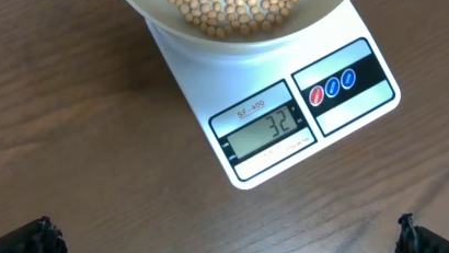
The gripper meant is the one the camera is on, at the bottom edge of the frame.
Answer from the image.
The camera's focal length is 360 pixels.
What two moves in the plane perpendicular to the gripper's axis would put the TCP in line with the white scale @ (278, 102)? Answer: 0.036 m to the right / 0.036 m down
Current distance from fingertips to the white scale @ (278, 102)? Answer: 0.188 m
